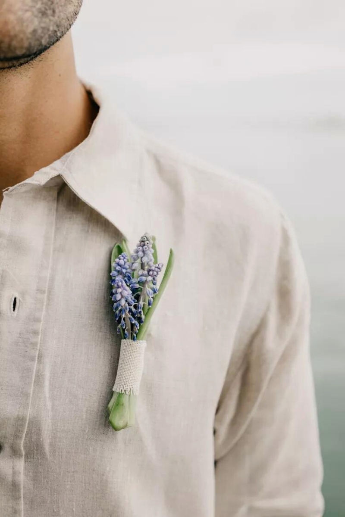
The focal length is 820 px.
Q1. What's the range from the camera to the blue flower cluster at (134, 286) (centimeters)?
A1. About 48.8 centimetres.

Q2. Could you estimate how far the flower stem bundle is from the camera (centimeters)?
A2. About 48.7 centimetres.

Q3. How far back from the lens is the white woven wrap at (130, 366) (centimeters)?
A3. About 48.4 centimetres.

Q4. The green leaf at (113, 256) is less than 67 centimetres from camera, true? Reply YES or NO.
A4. YES.

